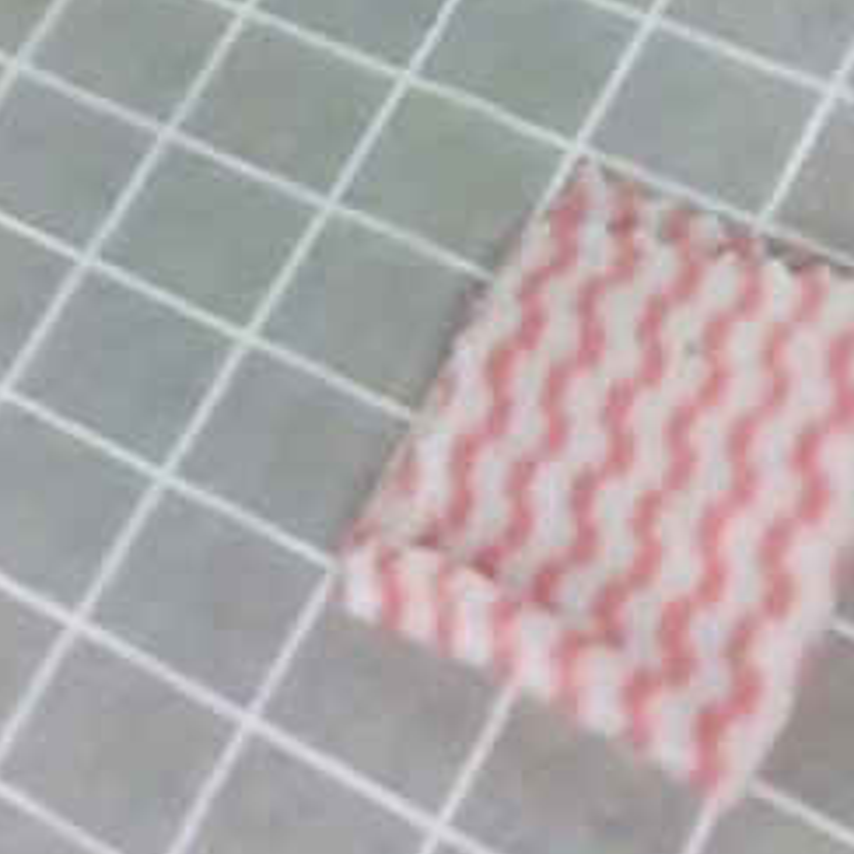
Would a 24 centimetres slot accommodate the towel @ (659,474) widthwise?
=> yes
